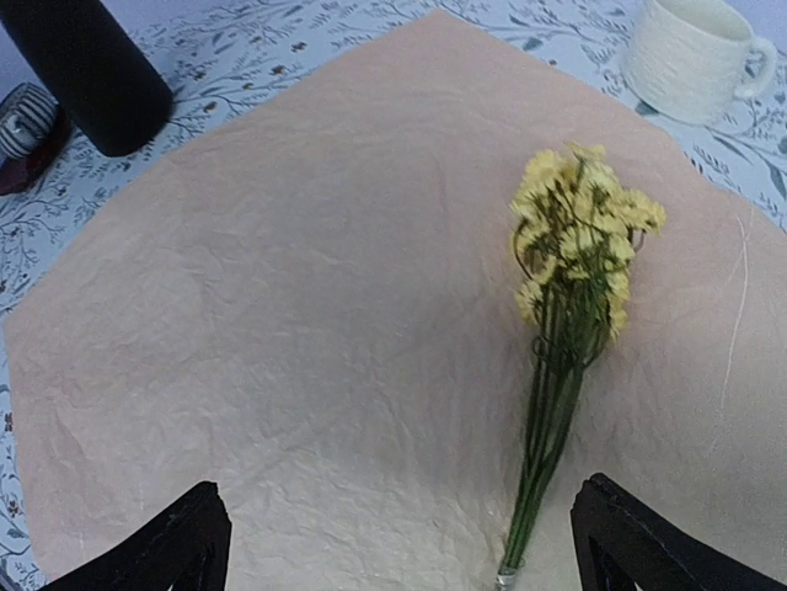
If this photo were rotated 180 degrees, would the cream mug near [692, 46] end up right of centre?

no

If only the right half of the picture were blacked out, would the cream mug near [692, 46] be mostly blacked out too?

yes

